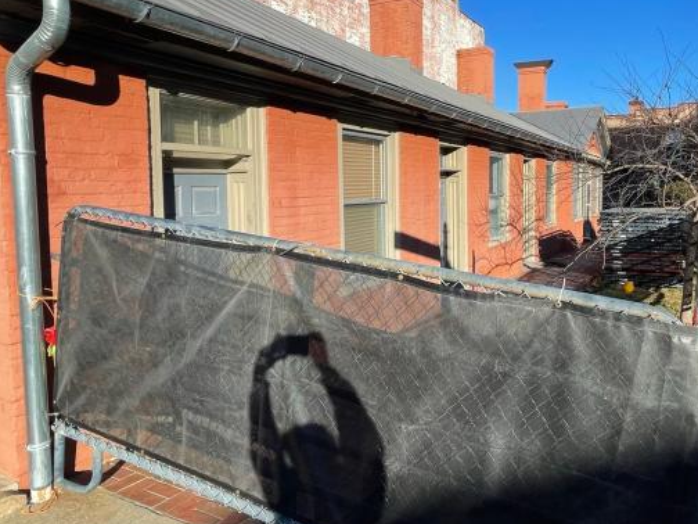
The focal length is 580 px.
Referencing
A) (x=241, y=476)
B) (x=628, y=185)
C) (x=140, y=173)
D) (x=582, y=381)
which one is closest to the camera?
(x=582, y=381)

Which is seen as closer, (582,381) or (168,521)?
(582,381)

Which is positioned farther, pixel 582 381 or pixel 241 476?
pixel 241 476

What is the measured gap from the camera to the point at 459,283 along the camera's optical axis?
6.58 feet

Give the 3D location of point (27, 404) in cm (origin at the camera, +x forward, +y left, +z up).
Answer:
(362, 174, -76)

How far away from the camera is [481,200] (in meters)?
10.1

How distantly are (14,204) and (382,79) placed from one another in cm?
367

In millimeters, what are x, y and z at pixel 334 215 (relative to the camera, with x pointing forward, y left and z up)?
(6134, 106, 511)

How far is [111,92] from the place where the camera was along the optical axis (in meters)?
3.91

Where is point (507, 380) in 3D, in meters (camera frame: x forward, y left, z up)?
(1.87, -0.53, -0.38)

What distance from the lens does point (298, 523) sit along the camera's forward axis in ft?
8.57

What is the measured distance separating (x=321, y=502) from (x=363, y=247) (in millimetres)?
4747

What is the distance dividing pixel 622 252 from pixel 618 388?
418 inches

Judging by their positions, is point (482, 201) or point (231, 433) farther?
point (482, 201)

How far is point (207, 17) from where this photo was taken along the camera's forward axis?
4.01m

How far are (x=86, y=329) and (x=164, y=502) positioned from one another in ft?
3.61

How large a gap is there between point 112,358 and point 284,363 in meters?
1.26

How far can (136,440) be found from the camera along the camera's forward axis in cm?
329

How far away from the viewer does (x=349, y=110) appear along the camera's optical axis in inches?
245

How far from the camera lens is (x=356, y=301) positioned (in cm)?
223

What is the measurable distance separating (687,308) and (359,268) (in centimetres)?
613

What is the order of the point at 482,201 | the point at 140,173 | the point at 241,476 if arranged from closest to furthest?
1. the point at 241,476
2. the point at 140,173
3. the point at 482,201

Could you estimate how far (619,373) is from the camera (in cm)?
163
